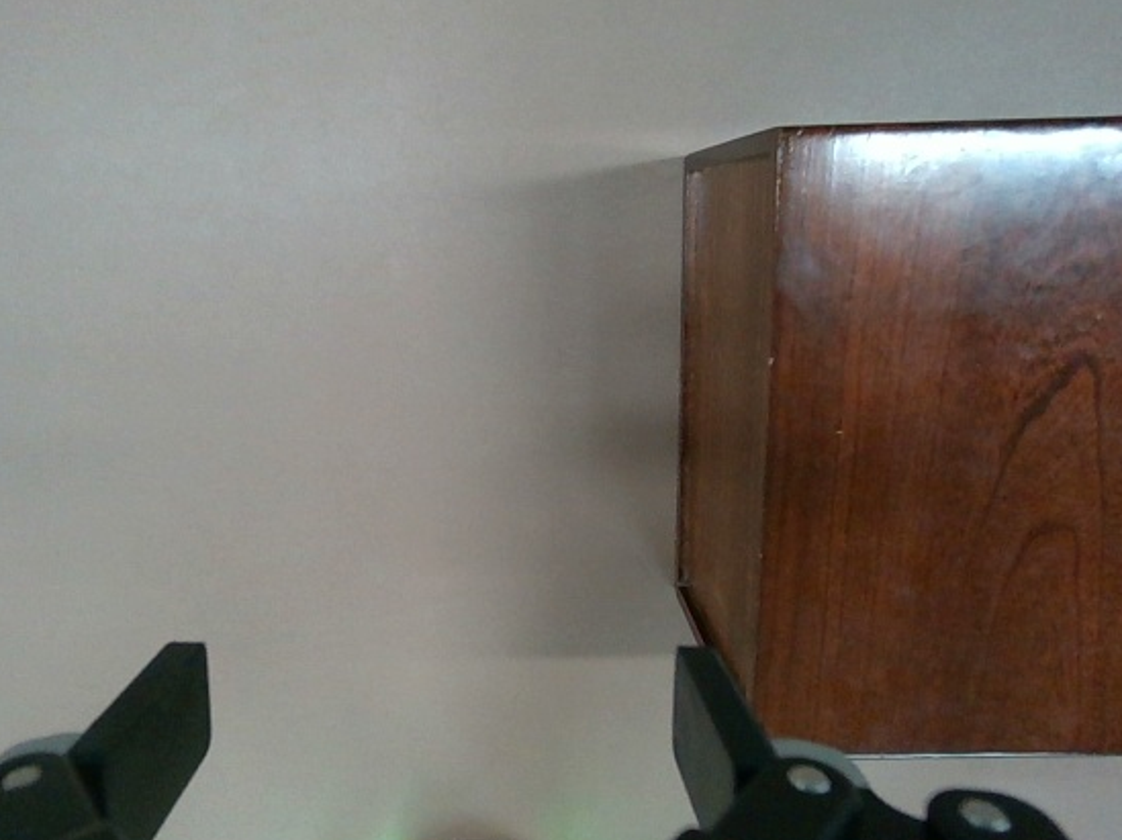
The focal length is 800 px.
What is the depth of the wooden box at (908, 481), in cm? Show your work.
Real size ≈ 33.8 cm
Opposite edges: (908, 125), (908, 751)
Apparent size = 751 - 125 = 626 px
Depth = focal length × real size / apparent size = 800 × 33.8 / 626 = 43.2 cm
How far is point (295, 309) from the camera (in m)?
0.613
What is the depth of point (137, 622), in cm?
67.3
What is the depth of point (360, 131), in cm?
58.4
